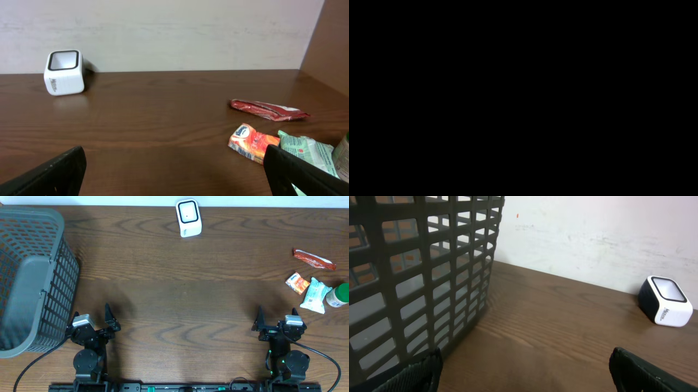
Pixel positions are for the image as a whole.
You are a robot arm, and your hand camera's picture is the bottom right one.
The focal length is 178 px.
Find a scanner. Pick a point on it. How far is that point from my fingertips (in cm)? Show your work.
Where the fingertips would meet: at (523, 356), depth ≈ 9.5 cm
Scanner: at (665, 302), depth ≈ 42.7 cm
Forward = object depth - fingertip depth = 42.7 - 9.5 = 33.2 cm
Right of the fingertips ≈ 34.3 cm
Down from the fingertips ≈ -1.4 cm
Straight-line distance = sqrt(forward^2 + right^2 + down^2) = sqrt(33.2^2 + 34.3^2 + (-1.4)^2) = 47.8 cm
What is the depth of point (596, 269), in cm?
57.8
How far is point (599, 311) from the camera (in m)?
0.463
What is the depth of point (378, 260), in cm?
11.1
